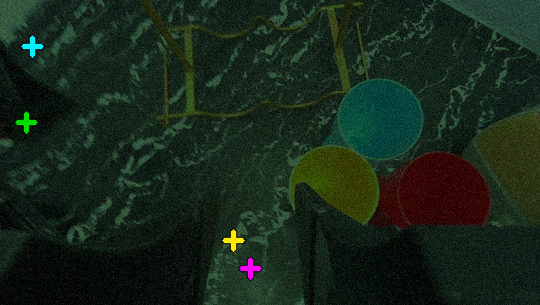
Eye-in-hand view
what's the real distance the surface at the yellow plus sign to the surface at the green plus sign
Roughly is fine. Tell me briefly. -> approx 28 cm
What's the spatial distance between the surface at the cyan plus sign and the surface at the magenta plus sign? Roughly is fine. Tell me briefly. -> Somewhere around 56 cm.
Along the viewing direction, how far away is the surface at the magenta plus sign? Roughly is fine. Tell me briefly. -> Estimated at 40 cm.
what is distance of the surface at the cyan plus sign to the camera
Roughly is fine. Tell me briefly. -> Approximately 51 cm.
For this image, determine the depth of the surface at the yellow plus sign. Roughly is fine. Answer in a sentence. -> I'd say 41 cm.
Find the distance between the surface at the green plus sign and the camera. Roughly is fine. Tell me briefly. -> Maybe 27 cm.
